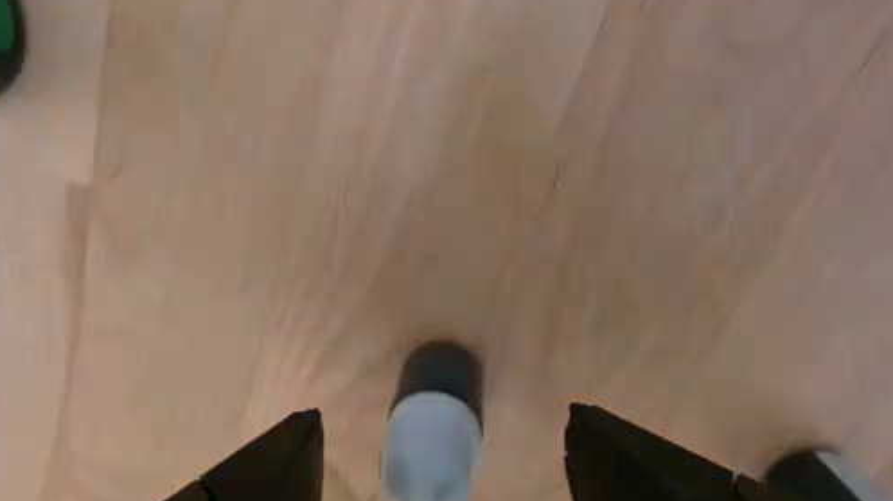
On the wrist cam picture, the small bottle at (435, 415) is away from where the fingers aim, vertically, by 0.6 cm up.
